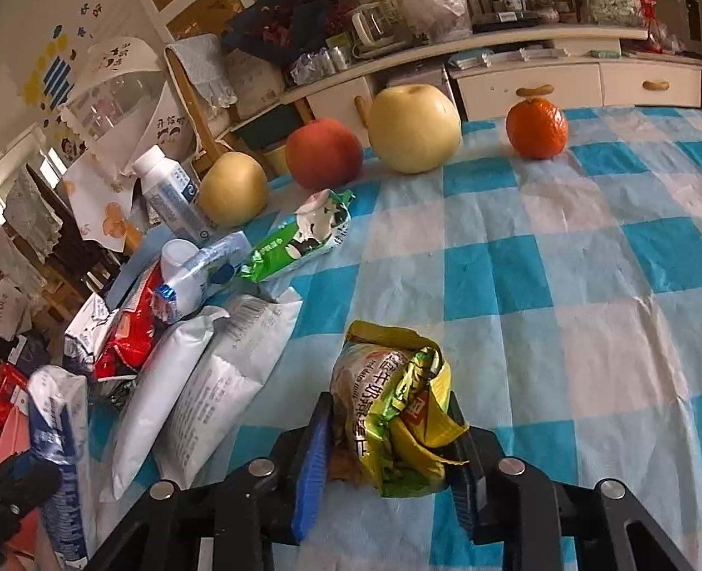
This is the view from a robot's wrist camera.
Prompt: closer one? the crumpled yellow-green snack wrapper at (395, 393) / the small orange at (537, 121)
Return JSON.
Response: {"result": "crumpled yellow-green snack wrapper"}

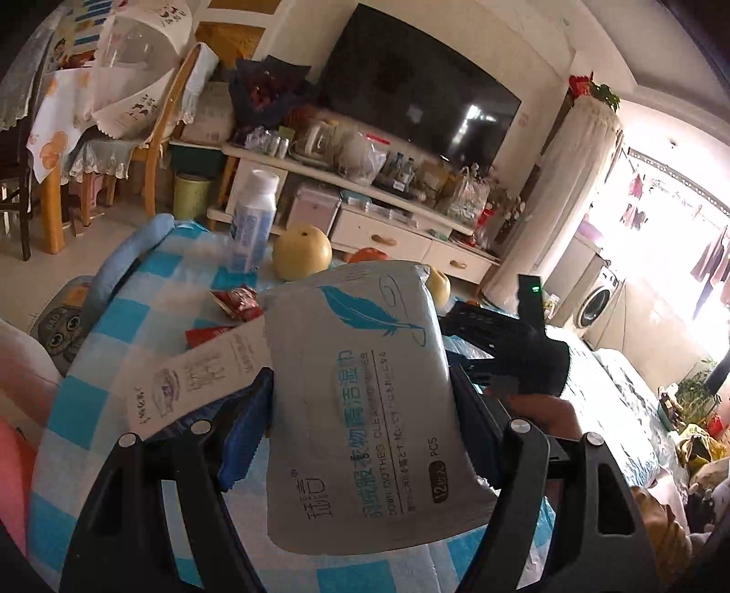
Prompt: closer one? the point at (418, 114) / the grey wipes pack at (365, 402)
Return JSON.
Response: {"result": "grey wipes pack at (365, 402)"}

